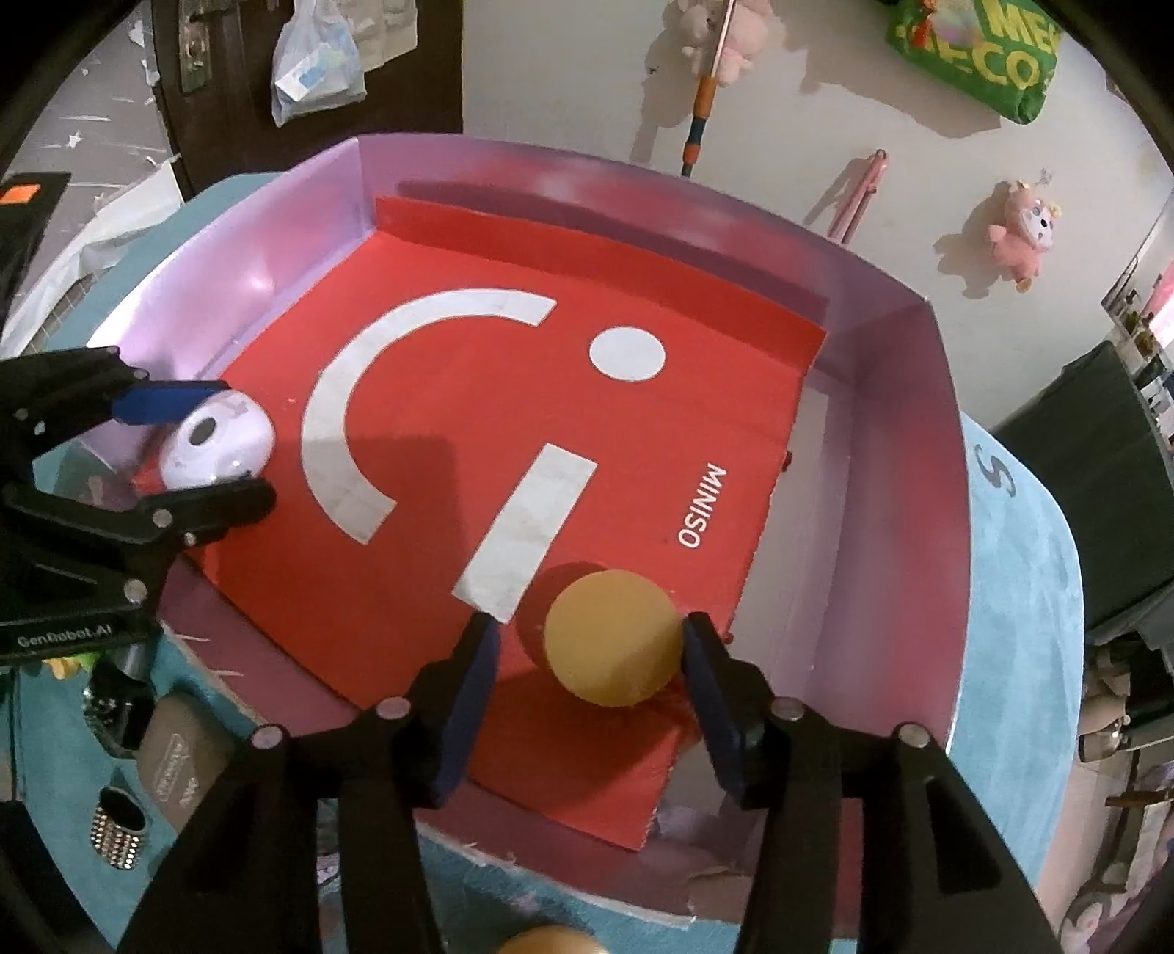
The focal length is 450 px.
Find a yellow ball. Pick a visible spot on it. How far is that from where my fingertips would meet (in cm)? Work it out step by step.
Where the fingertips would meet: at (591, 633), depth ≈ 12.9 cm
Yellow ball: at (610, 635), depth ≈ 11.7 cm
Forward = object depth - fingertip depth = 11.7 - 12.9 = -1.2 cm
Right of the fingertips ≈ 0.5 cm
Down from the fingertips ≈ -0.3 cm
Straight-line distance = √(forward² + right² + down²) = √((-1.2)² + 0.5² + (-0.3)²) = 1.3 cm
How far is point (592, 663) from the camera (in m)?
0.114
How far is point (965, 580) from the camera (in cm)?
8.0
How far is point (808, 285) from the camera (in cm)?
16.2
